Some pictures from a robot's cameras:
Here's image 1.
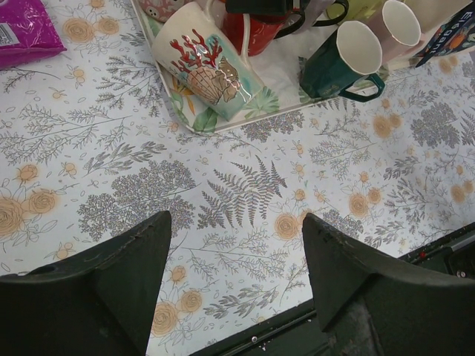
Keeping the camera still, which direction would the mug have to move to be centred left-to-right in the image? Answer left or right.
Left
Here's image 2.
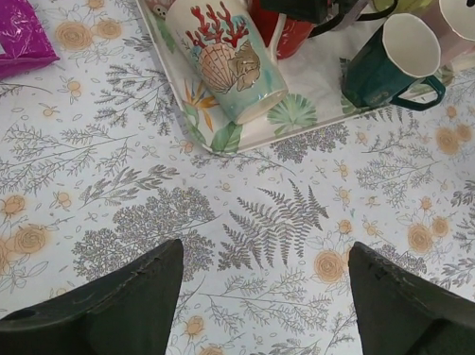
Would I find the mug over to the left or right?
Right
